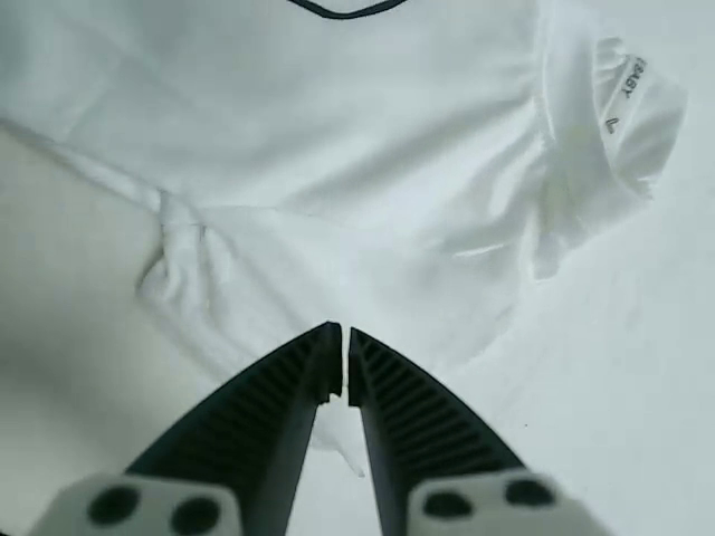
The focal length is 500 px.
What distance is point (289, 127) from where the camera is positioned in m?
0.200

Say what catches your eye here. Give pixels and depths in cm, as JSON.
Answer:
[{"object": "collar", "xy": [609, 101], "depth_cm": 20.4}]

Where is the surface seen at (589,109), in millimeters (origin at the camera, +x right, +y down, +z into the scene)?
(89, -64, 204)

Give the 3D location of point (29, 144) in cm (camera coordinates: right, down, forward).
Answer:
(-13.2, -4.8, 19.6)

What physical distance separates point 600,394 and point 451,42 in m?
0.169

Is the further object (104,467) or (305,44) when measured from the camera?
(104,467)

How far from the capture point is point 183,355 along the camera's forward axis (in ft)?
0.721

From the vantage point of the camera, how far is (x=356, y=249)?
0.698ft

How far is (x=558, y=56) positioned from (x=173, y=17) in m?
0.148

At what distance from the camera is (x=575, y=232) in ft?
0.708

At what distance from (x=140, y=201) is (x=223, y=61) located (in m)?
0.064

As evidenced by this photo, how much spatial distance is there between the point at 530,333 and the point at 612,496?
98 mm

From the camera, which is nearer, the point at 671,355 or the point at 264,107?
the point at 264,107

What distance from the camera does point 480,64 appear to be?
0.650 feet

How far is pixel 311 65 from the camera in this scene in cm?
19.5

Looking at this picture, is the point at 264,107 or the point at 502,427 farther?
the point at 502,427

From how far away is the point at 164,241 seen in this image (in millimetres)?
208

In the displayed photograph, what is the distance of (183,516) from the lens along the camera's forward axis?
7.2 centimetres
